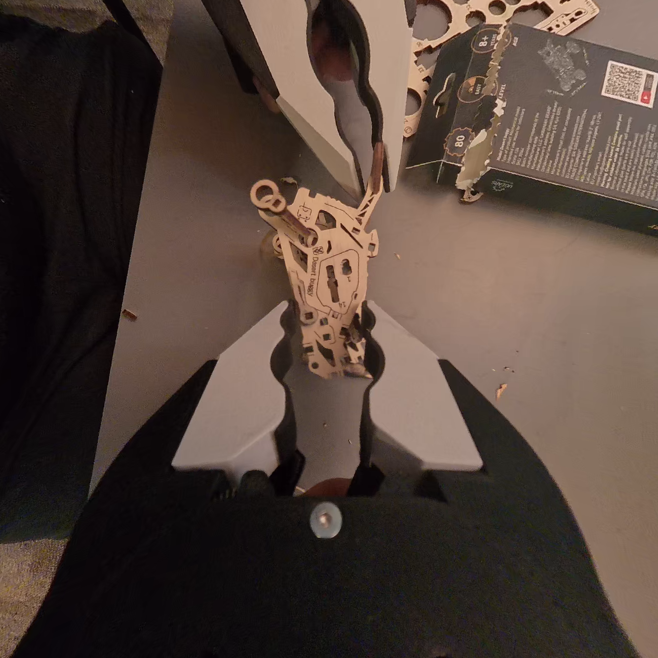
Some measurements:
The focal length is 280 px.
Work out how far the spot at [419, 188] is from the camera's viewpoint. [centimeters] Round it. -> 19 cm from the camera.
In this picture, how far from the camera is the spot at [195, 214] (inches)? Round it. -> It's roughly 8 in from the lens.
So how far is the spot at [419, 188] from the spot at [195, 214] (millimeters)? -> Roughly 161 mm.
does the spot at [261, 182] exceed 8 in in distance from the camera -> No
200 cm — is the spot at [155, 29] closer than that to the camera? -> Yes
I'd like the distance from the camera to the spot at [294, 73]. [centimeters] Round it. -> The camera is 12 cm from the spot at [294, 73].
